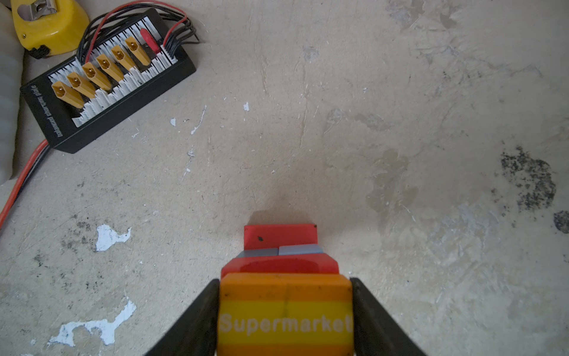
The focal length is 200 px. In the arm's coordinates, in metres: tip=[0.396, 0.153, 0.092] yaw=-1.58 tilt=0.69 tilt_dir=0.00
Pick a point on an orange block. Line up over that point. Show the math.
Orange block: at (284, 320)
Going straight down, the gripper lands at: (281, 290)
Error right in the picture: about 0.001 m
Error up in the picture: about -0.007 m
Picture right, in the arm's axes = (cos(yaw), sin(yaw)) = (cos(-1.58), sin(-1.58)) = (-0.009, -1.000)
Picture up, in the arm's axes = (-sin(yaw), cos(yaw)) = (1.000, -0.009)
Move = error right * picture right + error up * picture up = 0.001 * (-0.009, -1.000) + (-0.007) * (1.000, -0.009) = (-0.007, -0.001) m
Target = tip + move = (0.396, 0.153) + (-0.007, -0.001) = (0.389, 0.152) m
Distance to move = sqrt((-0.007)^2 + (-0.001)^2) = 0.007 m
Already lined up (within 0.02 m)? 0.007 < 0.02, so yes
